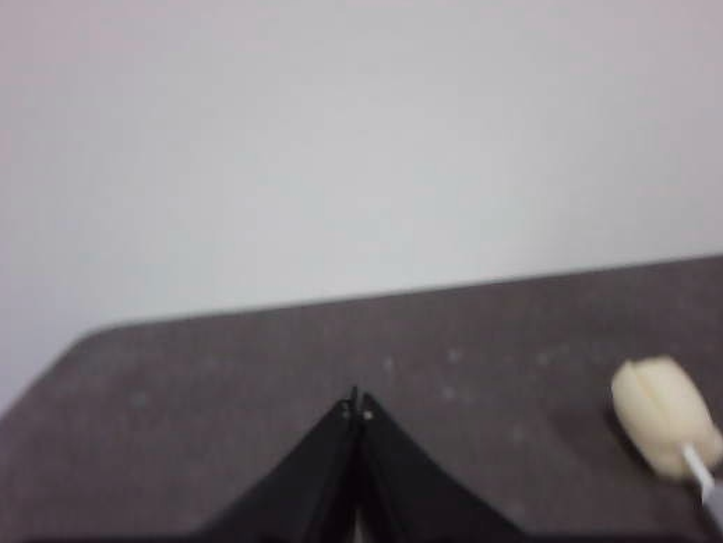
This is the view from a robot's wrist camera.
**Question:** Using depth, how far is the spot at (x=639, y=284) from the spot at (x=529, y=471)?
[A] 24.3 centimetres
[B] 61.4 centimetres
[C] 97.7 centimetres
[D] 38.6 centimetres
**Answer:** [D]

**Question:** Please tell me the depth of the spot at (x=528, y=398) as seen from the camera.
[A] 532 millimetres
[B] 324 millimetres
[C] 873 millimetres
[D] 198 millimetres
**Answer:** [A]

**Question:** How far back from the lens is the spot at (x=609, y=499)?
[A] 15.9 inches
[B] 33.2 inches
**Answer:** [A]

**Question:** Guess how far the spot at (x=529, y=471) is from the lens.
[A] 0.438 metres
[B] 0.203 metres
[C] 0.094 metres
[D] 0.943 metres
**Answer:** [A]

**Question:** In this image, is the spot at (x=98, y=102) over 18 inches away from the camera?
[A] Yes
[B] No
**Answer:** [A]

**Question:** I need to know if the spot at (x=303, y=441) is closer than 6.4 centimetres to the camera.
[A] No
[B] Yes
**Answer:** [A]

